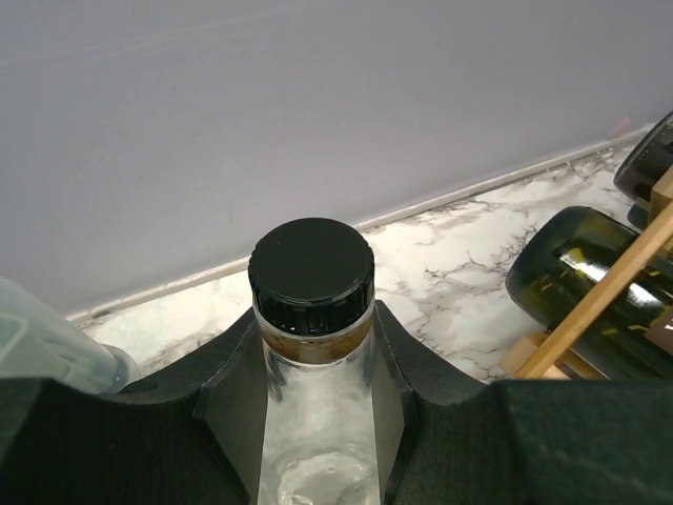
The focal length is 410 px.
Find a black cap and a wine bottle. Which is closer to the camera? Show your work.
Black cap: pixel (311, 265), depth ≈ 9.5 cm
Wine bottle: pixel (575, 247), depth ≈ 22.1 cm
Compare the depths: 9.5 < 22.1
Closer to the camera: black cap
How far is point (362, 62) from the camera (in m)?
0.36
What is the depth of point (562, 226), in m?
0.23
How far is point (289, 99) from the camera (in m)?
0.35
